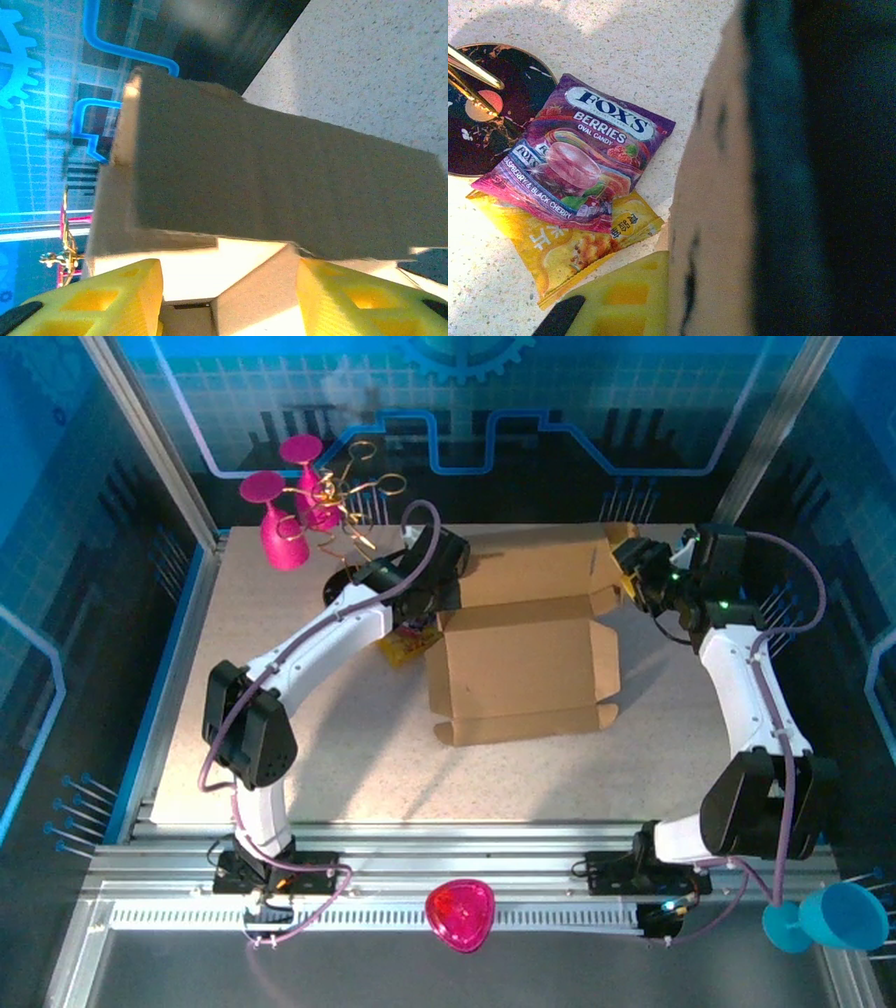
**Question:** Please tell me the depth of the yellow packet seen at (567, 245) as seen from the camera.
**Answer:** 9.9 inches from the camera.

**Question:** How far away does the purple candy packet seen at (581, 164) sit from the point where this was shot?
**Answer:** Depth: 9.7 inches.

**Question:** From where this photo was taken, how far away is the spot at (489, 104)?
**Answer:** Roughly 10.9 inches.

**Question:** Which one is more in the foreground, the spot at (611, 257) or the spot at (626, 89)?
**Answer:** The spot at (611, 257) is nearer the lens.

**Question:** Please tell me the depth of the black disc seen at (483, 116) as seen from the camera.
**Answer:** I'd say 11.0 inches.

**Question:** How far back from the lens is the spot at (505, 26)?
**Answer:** I'd estimate 13.0 inches.

